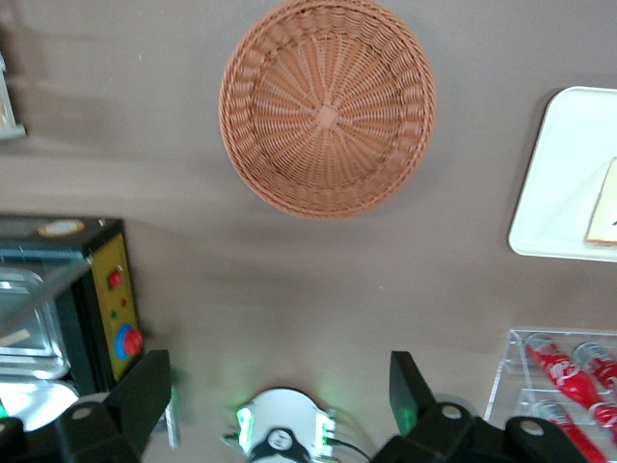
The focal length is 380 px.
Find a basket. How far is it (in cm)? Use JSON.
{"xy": [326, 105], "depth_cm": 54.6}
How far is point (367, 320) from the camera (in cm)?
69.1
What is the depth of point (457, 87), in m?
0.540
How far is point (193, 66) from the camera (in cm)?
53.5
